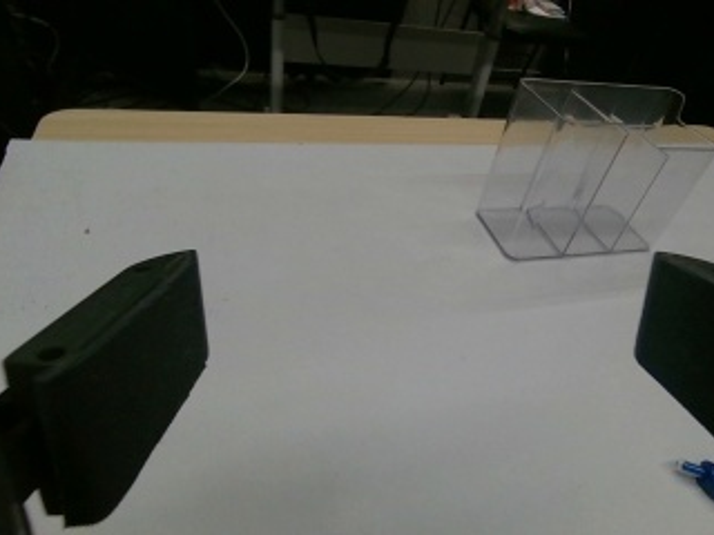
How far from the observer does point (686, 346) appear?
8.3cm

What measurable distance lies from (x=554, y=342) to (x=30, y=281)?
28.4cm

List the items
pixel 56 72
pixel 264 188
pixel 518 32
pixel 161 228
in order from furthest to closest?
pixel 518 32
pixel 56 72
pixel 264 188
pixel 161 228

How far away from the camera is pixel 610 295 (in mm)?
307

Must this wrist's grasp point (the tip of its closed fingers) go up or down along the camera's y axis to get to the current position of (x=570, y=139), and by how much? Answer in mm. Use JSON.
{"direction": "up", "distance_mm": 80}

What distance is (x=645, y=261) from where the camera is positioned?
340 millimetres

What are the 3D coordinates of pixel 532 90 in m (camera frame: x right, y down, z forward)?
(0.114, -0.115, 0.306)

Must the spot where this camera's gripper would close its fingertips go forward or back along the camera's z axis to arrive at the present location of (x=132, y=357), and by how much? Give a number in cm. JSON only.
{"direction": "back", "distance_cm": 3.7}

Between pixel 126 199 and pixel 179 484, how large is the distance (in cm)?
19.9

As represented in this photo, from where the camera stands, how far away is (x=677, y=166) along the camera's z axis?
292mm

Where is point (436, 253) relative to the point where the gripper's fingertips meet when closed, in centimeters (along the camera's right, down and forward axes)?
(3.5, -1.2, 20.7)

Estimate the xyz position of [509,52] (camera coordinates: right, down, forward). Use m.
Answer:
(0.725, -1.020, 2.241)

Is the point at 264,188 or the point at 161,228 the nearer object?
the point at 161,228

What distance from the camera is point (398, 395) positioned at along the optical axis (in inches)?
9.16

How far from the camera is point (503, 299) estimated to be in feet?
0.959

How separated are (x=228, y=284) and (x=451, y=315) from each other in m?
0.127

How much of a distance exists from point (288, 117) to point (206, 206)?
0.639 ft

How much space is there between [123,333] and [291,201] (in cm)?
27.6

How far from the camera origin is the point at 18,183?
0.320m

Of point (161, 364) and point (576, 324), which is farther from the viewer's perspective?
point (576, 324)

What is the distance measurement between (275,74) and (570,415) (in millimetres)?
1603

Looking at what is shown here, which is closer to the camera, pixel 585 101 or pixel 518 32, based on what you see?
pixel 585 101

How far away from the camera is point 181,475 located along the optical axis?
195 millimetres

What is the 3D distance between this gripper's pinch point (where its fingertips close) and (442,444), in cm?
13.3

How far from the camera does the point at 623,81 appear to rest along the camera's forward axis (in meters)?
1.255

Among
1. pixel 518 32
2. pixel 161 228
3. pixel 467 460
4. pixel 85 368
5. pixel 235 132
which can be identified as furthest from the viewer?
pixel 518 32

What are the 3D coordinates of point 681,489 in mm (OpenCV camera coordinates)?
(149, 102, 210)
